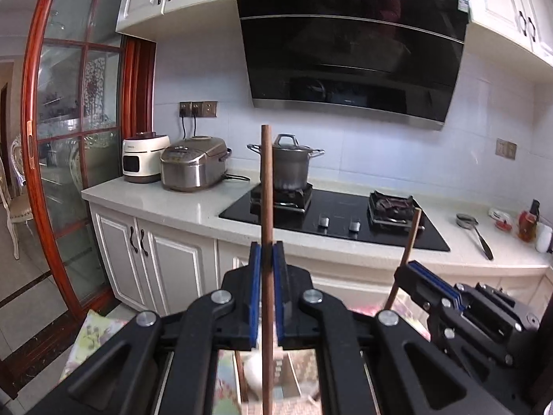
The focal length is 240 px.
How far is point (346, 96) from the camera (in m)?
0.939
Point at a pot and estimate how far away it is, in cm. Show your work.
Position in the image: (291, 159)
Endpoints: (277, 189), (300, 145)
Span in pixels = sqrt((300 - 277)^2 + (189 - 145)^2) = 50 px
Real span: about 18.1 cm
Depth = focal length * real span / span in pixels = 240 * 18.1 / 50 = 86.9 cm
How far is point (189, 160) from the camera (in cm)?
96.3
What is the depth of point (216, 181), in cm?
112.4
